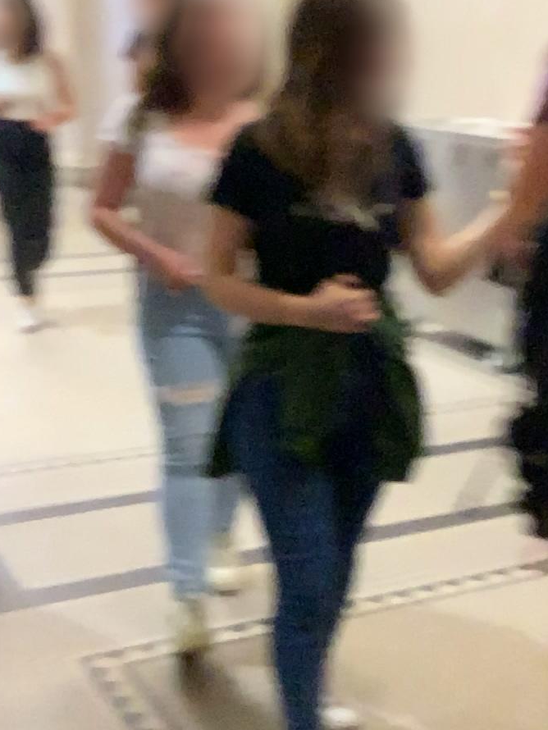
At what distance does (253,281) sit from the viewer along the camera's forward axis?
2409 mm

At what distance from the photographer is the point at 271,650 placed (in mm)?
2482

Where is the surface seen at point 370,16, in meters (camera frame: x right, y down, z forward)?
(0.16, -0.58, 2.24)

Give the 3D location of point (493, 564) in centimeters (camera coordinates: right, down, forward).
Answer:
(61, 56, 365)

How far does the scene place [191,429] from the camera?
316 cm

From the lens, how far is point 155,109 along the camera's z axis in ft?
10.2

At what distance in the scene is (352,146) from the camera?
233cm

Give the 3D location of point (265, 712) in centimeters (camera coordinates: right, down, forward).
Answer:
(-2, 75, 285)

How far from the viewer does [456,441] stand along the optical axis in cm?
480

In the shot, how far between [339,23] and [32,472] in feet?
8.15

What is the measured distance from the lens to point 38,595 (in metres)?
3.47

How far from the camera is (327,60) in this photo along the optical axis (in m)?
2.23

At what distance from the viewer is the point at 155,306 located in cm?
327
